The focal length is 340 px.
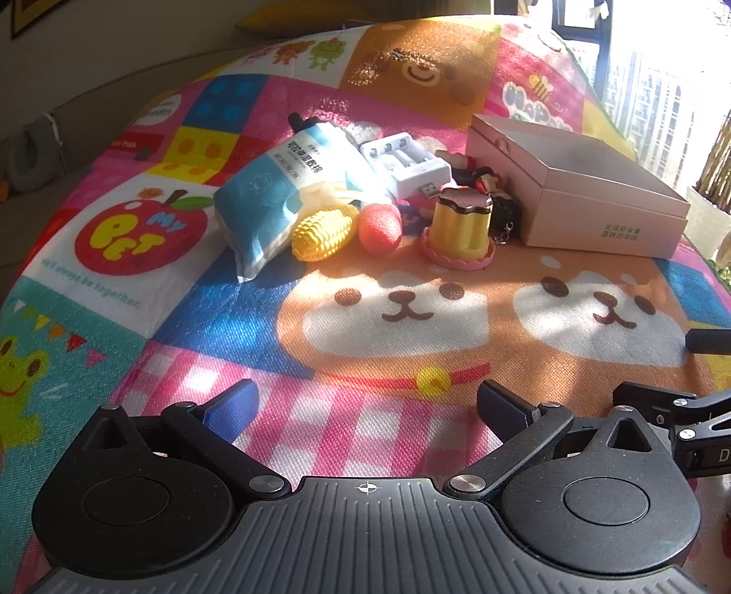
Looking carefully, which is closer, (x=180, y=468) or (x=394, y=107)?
(x=180, y=468)

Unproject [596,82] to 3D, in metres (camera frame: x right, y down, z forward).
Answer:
(1.698, -1.623, 1.702)

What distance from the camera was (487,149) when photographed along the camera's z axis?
0.312 m

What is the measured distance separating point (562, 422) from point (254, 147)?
1.355 ft

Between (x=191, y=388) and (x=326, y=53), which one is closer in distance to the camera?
(x=191, y=388)

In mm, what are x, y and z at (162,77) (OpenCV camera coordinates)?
(-654, -718, 770)

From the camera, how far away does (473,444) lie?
0.134 m

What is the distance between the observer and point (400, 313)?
0.196 meters

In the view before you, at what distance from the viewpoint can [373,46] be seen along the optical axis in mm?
373

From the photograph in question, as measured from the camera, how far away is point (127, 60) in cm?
72.1

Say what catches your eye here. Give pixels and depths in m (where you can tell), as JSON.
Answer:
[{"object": "white battery charger", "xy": [406, 165]}, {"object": "yellow toy corn", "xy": [324, 233], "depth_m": 0.215}, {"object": "red toy fruit", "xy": [380, 226], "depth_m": 0.226}, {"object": "yellow pudding toy", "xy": [462, 225], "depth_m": 0.215}, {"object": "blue-white wipes pack", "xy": [273, 192], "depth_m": 0.213}]

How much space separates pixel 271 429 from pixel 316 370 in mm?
39

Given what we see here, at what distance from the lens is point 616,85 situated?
1600 mm

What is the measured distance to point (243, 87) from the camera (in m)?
0.370

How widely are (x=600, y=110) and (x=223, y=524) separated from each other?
0.719 metres

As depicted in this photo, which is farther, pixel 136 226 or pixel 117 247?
pixel 136 226

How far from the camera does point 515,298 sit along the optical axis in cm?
20.8

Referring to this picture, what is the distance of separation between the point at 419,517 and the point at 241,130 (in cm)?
43.9
